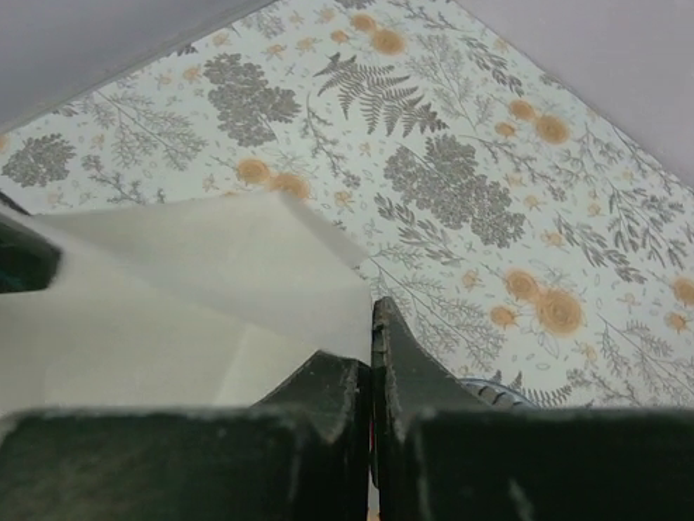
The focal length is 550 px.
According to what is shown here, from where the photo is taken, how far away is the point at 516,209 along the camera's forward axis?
548 mm

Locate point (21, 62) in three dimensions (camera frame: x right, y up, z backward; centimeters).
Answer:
(-32.5, 19.8, -56.0)

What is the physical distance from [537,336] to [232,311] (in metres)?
0.412

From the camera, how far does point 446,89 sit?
61.2cm

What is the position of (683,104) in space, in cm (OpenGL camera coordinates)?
(34.8, 16.1, -54.1)

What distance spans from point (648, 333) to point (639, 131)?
0.240 m

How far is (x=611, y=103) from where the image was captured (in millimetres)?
602

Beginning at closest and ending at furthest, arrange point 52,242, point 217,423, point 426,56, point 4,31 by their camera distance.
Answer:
point 217,423 → point 52,242 → point 4,31 → point 426,56

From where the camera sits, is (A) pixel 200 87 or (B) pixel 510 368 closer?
(B) pixel 510 368

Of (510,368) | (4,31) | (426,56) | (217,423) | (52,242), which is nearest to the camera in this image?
(217,423)

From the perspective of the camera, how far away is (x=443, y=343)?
0.479 m

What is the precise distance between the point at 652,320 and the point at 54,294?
1.702 ft

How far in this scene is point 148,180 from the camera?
526 millimetres

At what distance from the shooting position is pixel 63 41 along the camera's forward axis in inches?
22.69

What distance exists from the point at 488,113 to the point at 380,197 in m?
0.173

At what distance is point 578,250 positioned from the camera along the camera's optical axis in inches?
20.98

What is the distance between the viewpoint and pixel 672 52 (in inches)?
20.33

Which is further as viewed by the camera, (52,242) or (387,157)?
(387,157)

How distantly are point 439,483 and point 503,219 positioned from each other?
20.99 inches

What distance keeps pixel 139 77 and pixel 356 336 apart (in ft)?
1.820

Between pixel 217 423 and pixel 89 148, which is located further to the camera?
pixel 89 148

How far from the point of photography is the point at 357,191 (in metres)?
0.541

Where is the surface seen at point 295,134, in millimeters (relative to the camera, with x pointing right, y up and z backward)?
(-52, 130, -566)
